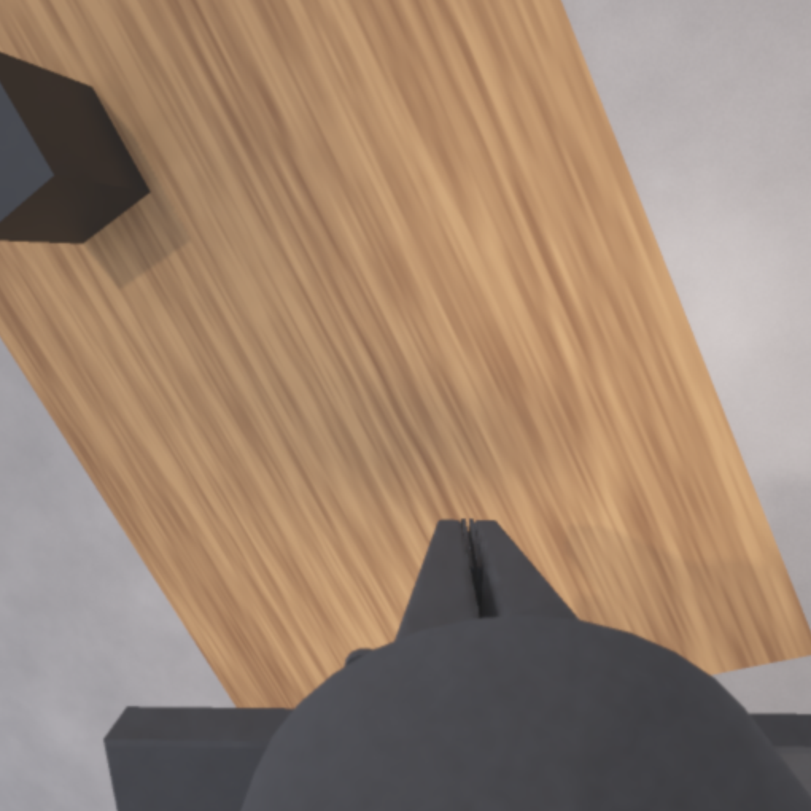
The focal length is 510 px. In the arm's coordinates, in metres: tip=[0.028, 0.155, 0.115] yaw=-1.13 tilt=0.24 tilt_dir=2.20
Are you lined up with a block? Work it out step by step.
Block: at (48, 156)
Spot straight below the gripper: (498, 443)
Gap right in the image ≈ -0.144 m
Gap up in the image ≈ 0.098 m
Image right, in the arm's axes = (cos(yaw), sin(yaw)) = (cos(-1.13), sin(-1.13)) = (0.427, -0.904)
Image up, in the arm's axes = (-sin(yaw), cos(yaw)) = (0.904, 0.427)
Move = gap right · image right + gap up · image up = -0.144 · (0.427, -0.904) + 0.098 · (0.904, 0.427) = (0.027, 0.172) m
Goal = tip + move = (0.028, 0.155) + (0.027, 0.172) = (0.055, 0.327) m
Distance to move = √(0.027² + 0.172²) = 0.174 m
Lined up (within 0.02 m)? 0.174 ≥ 0.02, so no
